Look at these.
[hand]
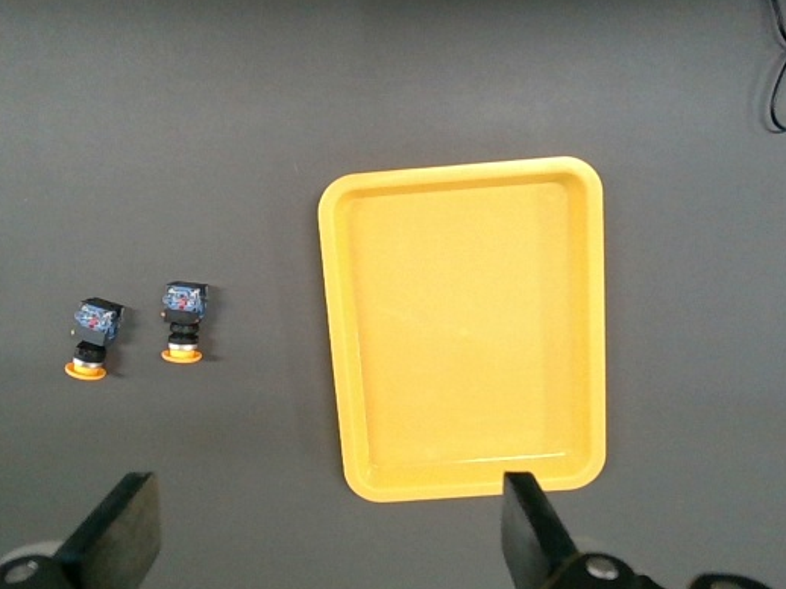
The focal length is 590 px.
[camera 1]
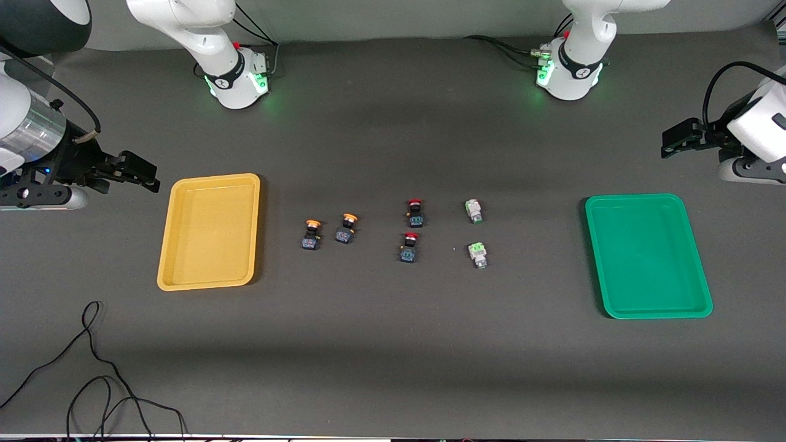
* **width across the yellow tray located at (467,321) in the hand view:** 0.265m
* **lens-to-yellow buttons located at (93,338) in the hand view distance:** 0.588m
